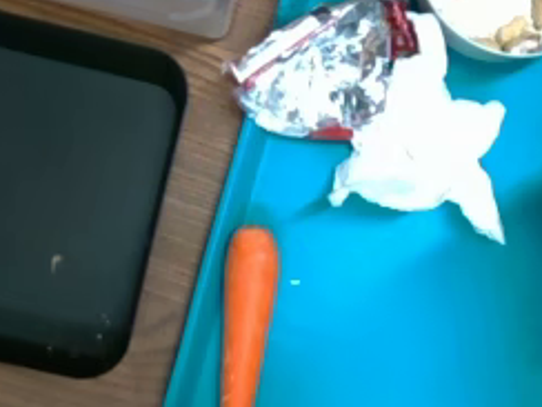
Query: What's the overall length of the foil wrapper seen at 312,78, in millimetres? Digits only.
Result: 102
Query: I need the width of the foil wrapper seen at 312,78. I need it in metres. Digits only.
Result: 0.069
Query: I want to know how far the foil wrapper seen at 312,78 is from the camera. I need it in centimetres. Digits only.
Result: 41.4
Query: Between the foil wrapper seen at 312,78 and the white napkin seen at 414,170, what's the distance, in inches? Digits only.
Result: 3.1
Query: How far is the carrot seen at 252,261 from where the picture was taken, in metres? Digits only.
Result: 0.408
